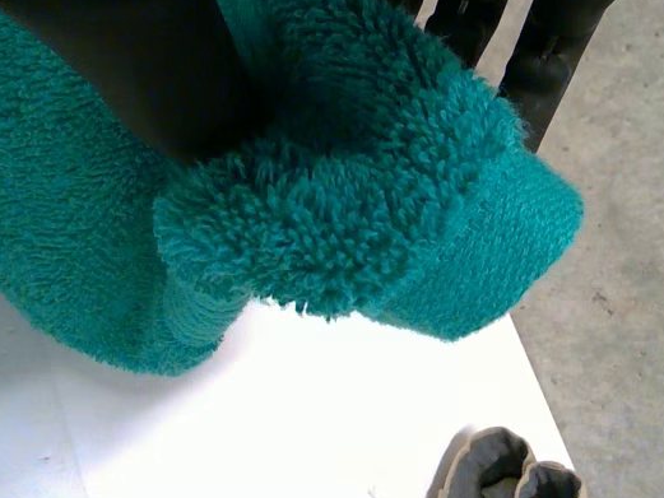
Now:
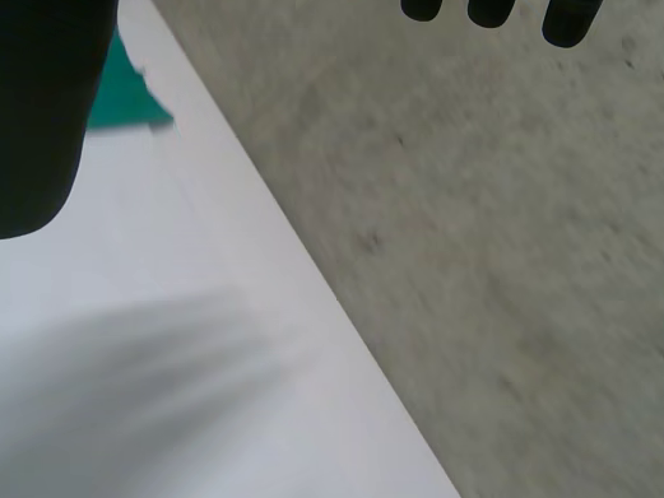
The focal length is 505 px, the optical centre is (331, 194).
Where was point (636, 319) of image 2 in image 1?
out of view
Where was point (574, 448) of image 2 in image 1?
[650, 362]
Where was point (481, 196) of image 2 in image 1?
[622, 129]
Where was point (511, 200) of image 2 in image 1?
[652, 138]
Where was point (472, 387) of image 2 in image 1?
[568, 295]
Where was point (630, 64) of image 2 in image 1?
out of view
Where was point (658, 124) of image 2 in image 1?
out of view
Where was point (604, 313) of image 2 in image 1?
out of view
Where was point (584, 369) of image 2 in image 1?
out of view
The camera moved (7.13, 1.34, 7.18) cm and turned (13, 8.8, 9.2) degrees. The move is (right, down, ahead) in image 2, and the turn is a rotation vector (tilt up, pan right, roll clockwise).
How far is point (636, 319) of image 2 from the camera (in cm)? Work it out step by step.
Match in image 1: out of view, so can't triangulate
Estimated depth ≈ 47.1 cm
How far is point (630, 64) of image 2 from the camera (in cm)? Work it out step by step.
Match in image 1: out of view, so can't triangulate
Estimated depth ≈ 48.4 cm
